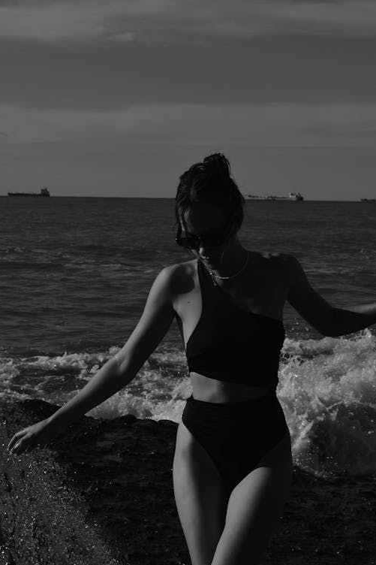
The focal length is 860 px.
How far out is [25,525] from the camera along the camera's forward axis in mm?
6021

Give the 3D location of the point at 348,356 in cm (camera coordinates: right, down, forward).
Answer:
(278, 128, 1491)

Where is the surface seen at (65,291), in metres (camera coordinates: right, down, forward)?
(-3.71, 0.28, 26.35)

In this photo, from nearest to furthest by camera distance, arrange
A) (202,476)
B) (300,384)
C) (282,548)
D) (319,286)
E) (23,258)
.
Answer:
(202,476)
(282,548)
(300,384)
(319,286)
(23,258)

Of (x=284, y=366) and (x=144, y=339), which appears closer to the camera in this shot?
(x=144, y=339)

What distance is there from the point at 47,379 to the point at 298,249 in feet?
116

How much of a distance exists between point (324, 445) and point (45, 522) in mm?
4994

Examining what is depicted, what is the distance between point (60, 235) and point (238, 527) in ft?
177

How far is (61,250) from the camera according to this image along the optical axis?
43531 mm

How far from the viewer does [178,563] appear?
4.83 meters

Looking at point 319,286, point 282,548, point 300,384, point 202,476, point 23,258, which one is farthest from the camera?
point 23,258

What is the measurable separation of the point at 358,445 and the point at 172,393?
362 cm

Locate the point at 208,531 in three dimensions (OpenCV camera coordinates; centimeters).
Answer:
(8, 99, 345)

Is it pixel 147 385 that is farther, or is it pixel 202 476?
pixel 147 385

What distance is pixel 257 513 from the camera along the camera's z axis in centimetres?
337

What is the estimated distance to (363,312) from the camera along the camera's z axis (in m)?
3.81

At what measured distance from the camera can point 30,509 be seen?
593cm

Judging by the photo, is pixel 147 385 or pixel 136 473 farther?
pixel 147 385

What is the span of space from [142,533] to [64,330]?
14.0 metres

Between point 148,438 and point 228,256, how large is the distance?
3.15 m

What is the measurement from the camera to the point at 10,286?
2755 cm

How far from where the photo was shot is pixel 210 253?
12.4 ft

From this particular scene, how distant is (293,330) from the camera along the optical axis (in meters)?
18.5
